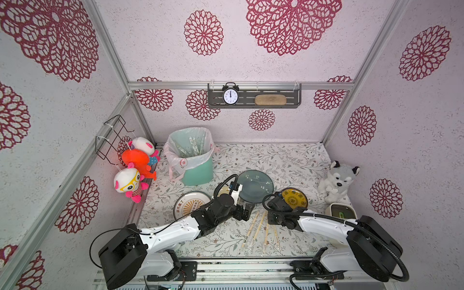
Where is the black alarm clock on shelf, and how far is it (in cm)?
(230, 90), 90.7 cm
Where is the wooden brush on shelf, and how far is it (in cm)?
(260, 100), 92.3 cm
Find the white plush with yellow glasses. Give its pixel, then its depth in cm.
(129, 181), 81.1 cm
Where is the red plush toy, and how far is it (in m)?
(139, 158), 0.883 m
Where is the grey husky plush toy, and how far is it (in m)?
(338, 179), 0.850 m
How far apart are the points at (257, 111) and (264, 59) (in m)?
0.300
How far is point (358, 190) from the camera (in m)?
0.952
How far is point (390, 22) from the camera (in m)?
0.733
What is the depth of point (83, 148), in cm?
68.5
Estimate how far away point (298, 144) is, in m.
1.244
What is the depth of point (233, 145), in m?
1.232
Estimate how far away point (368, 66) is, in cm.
86.1
